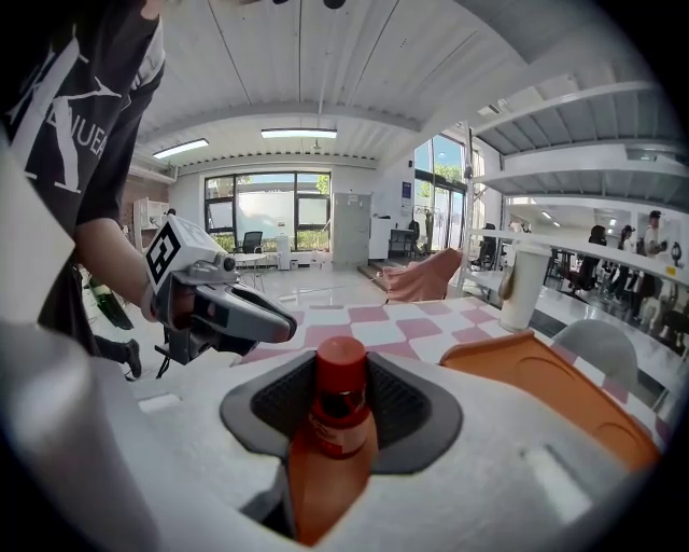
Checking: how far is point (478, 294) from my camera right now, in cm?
143.6cm
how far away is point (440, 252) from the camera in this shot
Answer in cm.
119.7cm
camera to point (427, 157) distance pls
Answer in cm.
416.2cm
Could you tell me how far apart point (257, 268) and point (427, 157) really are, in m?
5.972m
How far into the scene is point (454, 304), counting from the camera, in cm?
39.0cm
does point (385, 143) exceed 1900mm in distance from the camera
yes
